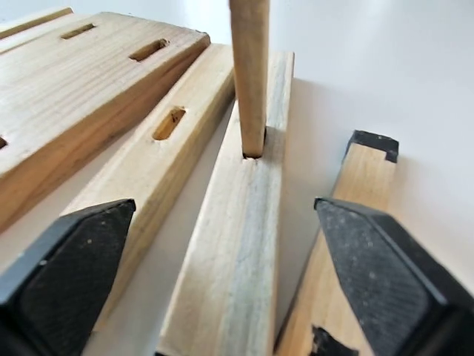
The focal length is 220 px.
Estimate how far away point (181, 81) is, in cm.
15.6
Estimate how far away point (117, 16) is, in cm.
20.8
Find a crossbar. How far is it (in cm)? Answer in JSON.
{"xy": [249, 73], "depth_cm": 7.5}
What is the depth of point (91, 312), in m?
0.07
